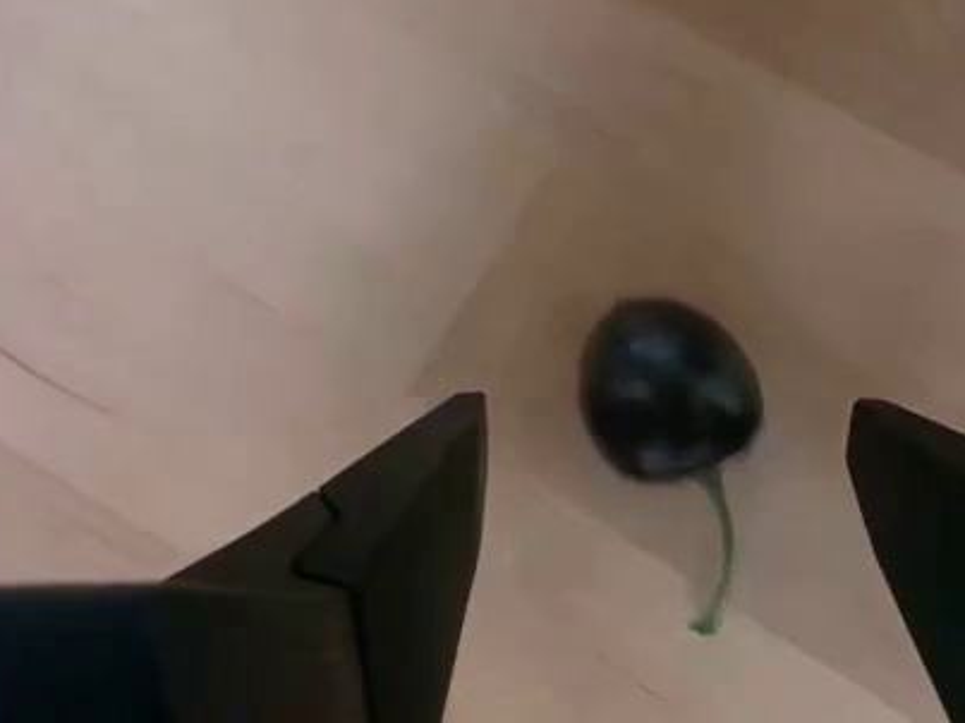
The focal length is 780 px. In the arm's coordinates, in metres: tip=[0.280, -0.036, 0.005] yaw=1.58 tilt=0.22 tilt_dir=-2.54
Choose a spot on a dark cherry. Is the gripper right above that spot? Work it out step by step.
Dark cherry: at (669, 393)
Going straight down, the gripper lands at: (661, 417)
Error right in the image: about 0.001 m
Error up in the image: about 0.004 m
Image right, in the arm's axes = (cos(yaw), sin(yaw)) = (cos(1.58), sin(1.58)) = (-0.009, 1.000)
Image up, in the arm's axes = (-sin(yaw), cos(yaw)) = (-1.000, -0.009)
Move = error right * image right + error up * image up = 0.001 * (-0.009, 1.000) + 0.004 * (-1.000, -0.009) = (-0.004, 0.001) m
Target = tip + move = (0.280, -0.036) + (-0.004, 0.001) = (0.276, -0.035) m
Length of the move = sqrt((-0.004)^2 + 0.001^2) = 0.004 m
Lined up (within 0.02 m)? 0.004 < 0.02, so yes
